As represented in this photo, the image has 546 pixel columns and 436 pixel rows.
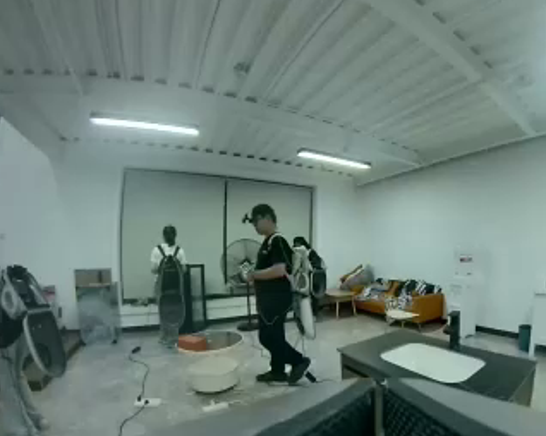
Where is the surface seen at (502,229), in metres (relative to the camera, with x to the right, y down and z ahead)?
(3.020, 0.085, 2.535)

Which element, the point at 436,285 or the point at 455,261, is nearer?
the point at 455,261

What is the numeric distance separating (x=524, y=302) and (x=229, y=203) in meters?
5.13

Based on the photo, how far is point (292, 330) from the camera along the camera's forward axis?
3920 mm

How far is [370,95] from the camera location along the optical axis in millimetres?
2609

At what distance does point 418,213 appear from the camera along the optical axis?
13.154ft

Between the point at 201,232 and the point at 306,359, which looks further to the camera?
the point at 201,232

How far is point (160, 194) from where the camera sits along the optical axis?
478.7 cm

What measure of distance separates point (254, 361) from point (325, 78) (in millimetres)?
3140

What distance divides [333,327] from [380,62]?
3711mm

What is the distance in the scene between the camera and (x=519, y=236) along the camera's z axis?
2286 mm

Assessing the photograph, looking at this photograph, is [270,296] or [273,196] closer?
[270,296]

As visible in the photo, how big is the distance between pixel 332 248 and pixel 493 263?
327.4 cm

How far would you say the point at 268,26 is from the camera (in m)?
1.93

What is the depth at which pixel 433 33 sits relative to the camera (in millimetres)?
1337

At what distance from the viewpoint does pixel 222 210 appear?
506.1 cm

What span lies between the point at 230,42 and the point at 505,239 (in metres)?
3.89

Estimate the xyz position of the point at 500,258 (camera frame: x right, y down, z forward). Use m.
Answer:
(2.997, 0.509, 2.512)

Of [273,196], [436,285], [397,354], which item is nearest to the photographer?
[397,354]

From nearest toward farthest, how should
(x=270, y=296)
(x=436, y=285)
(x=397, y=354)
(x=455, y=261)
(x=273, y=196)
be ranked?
(x=397, y=354) < (x=270, y=296) < (x=455, y=261) < (x=436, y=285) < (x=273, y=196)

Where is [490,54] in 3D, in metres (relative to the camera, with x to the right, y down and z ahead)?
(1.652, -1.509, 1.483)

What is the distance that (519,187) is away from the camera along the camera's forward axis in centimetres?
233.8

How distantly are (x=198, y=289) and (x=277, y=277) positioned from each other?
2.71 meters
